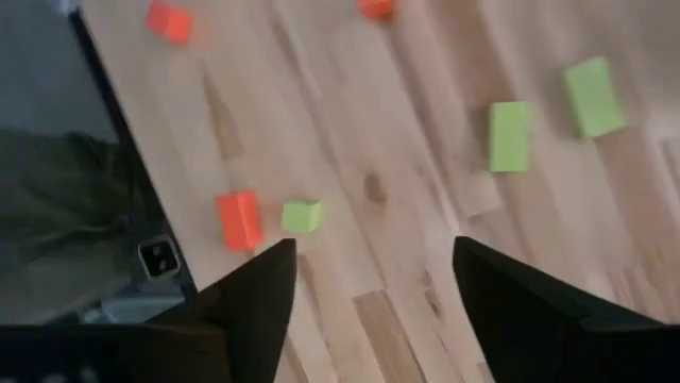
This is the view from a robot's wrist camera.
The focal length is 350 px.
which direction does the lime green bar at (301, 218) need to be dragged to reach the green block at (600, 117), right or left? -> Right.
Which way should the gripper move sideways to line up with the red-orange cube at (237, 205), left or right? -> Left.
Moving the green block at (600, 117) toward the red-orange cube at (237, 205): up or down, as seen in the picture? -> Down.
